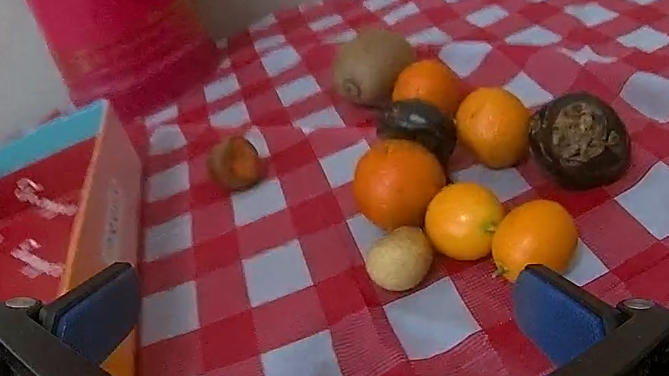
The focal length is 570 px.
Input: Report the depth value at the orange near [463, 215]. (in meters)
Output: Around 0.218 meters.
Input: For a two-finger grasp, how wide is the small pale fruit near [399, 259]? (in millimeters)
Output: Around 28 millimeters.
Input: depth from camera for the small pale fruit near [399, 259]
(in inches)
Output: Around 8.6 inches.
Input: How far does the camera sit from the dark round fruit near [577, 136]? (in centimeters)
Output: Around 22.9 centimeters.
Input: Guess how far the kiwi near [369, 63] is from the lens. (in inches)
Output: Around 13.7 inches.
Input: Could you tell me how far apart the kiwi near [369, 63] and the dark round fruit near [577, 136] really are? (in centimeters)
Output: Around 15.1 centimeters.
